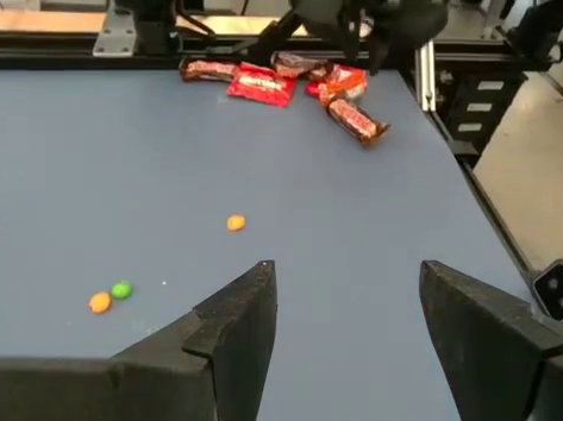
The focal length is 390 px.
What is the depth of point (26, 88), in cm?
48.0
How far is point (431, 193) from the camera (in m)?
0.43
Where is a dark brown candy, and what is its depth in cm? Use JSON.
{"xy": [363, 126], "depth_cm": 46.9}
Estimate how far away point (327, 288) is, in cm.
34.3
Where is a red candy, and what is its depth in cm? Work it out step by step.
Location: (260, 85)
Edge pixels: (234, 78), (293, 91)
Apparent size = sqrt((293 - 234)^2 + (91 - 78)^2) = 60 px
Actual size ≈ 8.2 cm
Distance = focal length * actual size / apparent size = 390 * 8.2 / 60 = 53.3 cm
